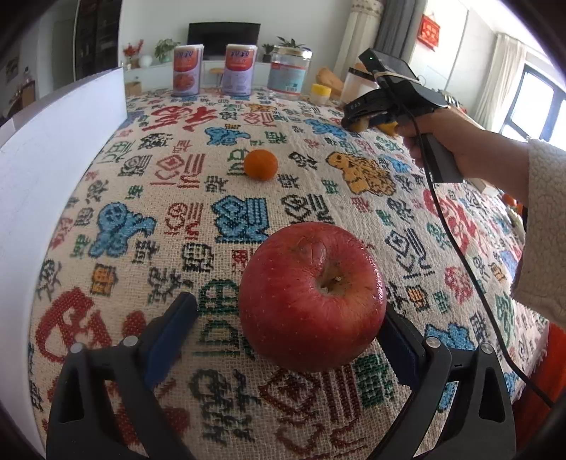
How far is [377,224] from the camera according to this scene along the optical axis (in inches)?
7.36

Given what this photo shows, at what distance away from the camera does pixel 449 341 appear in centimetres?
11.5

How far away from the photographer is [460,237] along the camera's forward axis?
20.9 centimetres

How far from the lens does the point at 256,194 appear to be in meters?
0.183

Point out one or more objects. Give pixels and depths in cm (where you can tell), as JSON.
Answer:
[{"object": "big red apple", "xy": [313, 297], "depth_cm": 7.7}, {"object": "white board", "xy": [53, 148]}, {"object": "small orange", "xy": [260, 164], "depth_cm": 18.5}]

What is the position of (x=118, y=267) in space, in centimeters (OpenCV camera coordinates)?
(-10.6, 2.2, 11.4)

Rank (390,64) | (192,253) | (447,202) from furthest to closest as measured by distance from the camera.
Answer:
(447,202), (390,64), (192,253)

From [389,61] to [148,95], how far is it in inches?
19.49

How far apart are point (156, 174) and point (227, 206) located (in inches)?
3.36

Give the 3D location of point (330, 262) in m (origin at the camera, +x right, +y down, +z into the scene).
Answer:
(0.021, 0.012, 0.088)

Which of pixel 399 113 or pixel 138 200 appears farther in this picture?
pixel 399 113

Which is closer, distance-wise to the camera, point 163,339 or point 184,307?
point 163,339

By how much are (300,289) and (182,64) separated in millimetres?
465

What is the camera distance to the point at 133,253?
123mm

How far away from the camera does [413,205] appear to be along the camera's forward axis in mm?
229

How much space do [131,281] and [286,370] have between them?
4.14 inches

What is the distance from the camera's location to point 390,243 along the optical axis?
17.3 centimetres

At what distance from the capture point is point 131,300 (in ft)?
0.340
